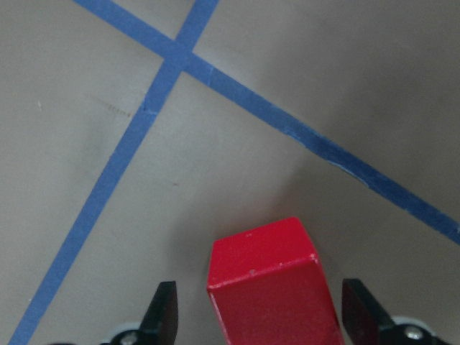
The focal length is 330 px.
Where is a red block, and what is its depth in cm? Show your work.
Pixel: (269, 291)
Endpoints: (216, 311), (324, 278)
Size in the image = sqrt((324 - 216)**2 + (311 - 278)**2) = 113 px
True size ~ 4.7 cm
Depth = focal length * true size / size in the image = 330 * 4.7 / 113 = 13.7 cm
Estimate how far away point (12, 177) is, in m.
0.18
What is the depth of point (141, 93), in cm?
17.1
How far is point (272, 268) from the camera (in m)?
0.14
